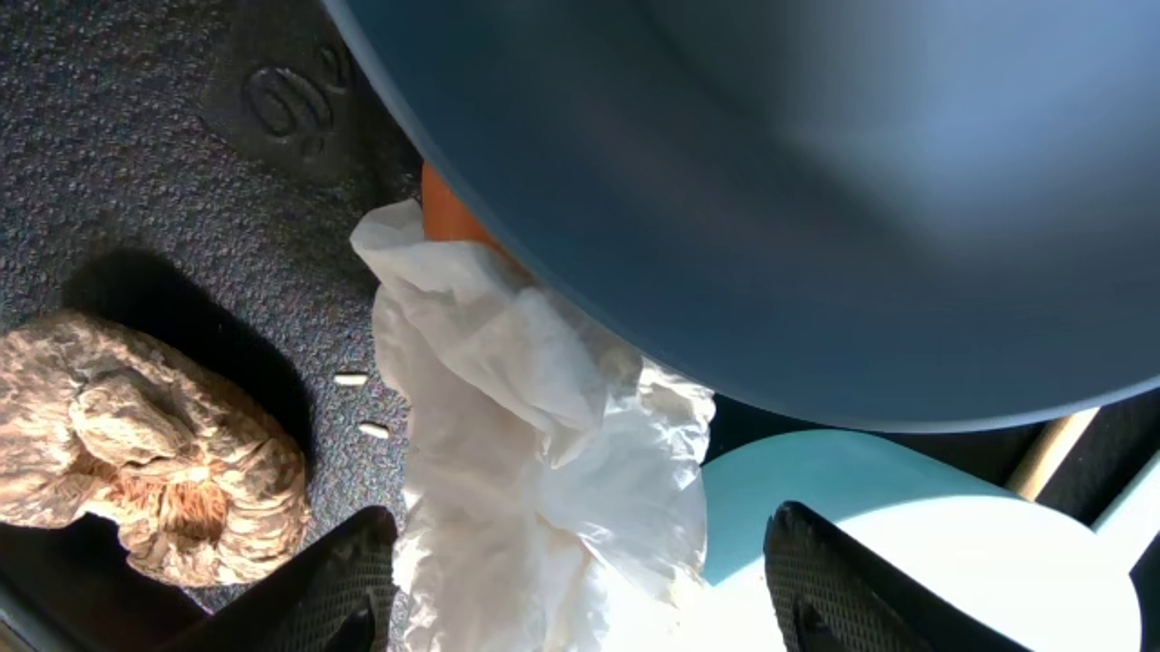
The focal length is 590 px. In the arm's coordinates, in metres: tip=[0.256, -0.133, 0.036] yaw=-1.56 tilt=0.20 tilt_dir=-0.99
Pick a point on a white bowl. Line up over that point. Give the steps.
White bowl: pixel (907, 542)
Where the gripper would land: (578, 535)
Error right in the image ≈ 0.060 m
Error up in the image ≈ -0.009 m
Image right, in the arm's axes = (cos(yaw), sin(yaw)) = (cos(-1.56), sin(-1.56)) = (0.011, -1.000)
Image up, in the arm's axes = (-sin(yaw), cos(yaw)) = (1.000, 0.011)
Move = error right × image right + error up × image up = 0.060 × (0.011, -1.000) + (-0.009) × (1.000, 0.011) = (-0.008, -0.060) m
Goal = tip + move = (0.256, -0.133) + (-0.008, -0.060) = (0.248, -0.193) m
Length of the move = √((-0.008)² + (-0.060)²) = 0.061 m
Lined up before the move (within 0.02 m)? 0.061 ≥ 0.02, so no
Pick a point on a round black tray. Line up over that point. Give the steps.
Round black tray: pixel (109, 163)
Where the gripper would land: (578, 535)
Error right in the image ≈ -0.079 m
Error up in the image ≈ 0.056 m
Image right, in the arm's axes = (cos(yaw), sin(yaw)) = (cos(-1.56), sin(-1.56)) = (0.011, -1.000)
Image up, in the arm's axes = (-sin(yaw), cos(yaw)) = (1.000, 0.011)
Move = error right × image right + error up × image up = -0.079 × (0.011, -1.000) + 0.056 × (1.000, 0.011) = (0.055, 0.080) m
Goal = tip + move = (0.256, -0.133) + (0.055, 0.080) = (0.311, -0.053) m
Length of the move = √(0.055² + 0.080²) = 0.097 m
Lined up before the move (within 0.02 m)? 0.097 ≥ 0.02, so no
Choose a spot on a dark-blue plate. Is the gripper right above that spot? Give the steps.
Dark-blue plate: pixel (818, 182)
Where the gripper would land: (578, 535)
Error right in the image ≈ 0.057 m
Error up in the image ≈ 0.051 m
Image right, in the arm's axes = (cos(yaw), sin(yaw)) = (cos(-1.56), sin(-1.56)) = (0.011, -1.000)
Image up, in the arm's axes = (-sin(yaw), cos(yaw)) = (1.000, 0.011)
Move = error right × image right + error up × image up = 0.057 × (0.011, -1.000) + 0.051 × (1.000, 0.011) = (0.052, -0.056) m
Goal = tip + move = (0.256, -0.133) + (0.052, -0.056) = (0.308, -0.189) m
Length of the move = √(0.052² + (-0.056)²) = 0.076 m
Lined up (within 0.02 m)? 0.076 ≥ 0.02, so no
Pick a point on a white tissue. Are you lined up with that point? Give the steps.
White tissue: pixel (526, 451)
Where the gripper would land: (578, 535)
Error right in the image ≈ -0.009 m
Error up in the image ≈ 0.022 m
Image right, in the arm's axes = (cos(yaw), sin(yaw)) = (cos(-1.56), sin(-1.56)) = (0.011, -1.000)
Image up, in the arm's axes = (-sin(yaw), cos(yaw)) = (1.000, 0.011)
Move = error right × image right + error up × image up = -0.009 × (0.011, -1.000) + 0.022 × (1.000, 0.011) = (0.022, 0.009) m
Goal = tip + move = (0.256, -0.133) + (0.022, 0.009) = (0.278, -0.124) m
Length of the move = √(0.022² + 0.009²) = 0.024 m
Lined up (within 0.02 m)? 0.024 ≥ 0.02, so no
